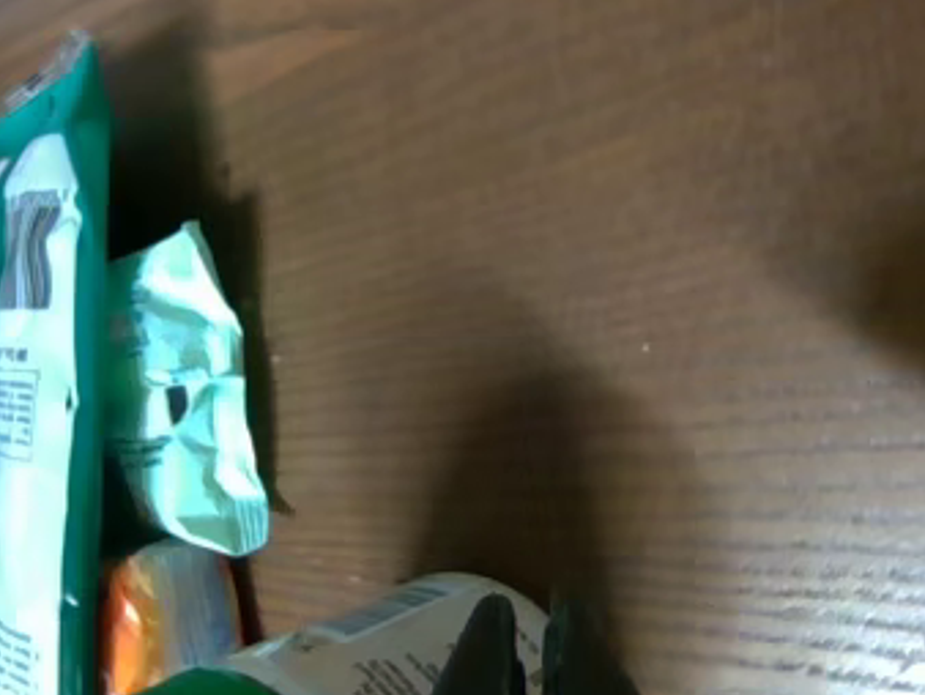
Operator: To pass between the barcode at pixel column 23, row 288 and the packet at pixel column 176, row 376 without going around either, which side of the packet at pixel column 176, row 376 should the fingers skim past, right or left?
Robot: left
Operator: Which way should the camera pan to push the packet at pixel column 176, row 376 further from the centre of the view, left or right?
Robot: right
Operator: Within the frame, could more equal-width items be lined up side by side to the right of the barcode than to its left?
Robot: yes
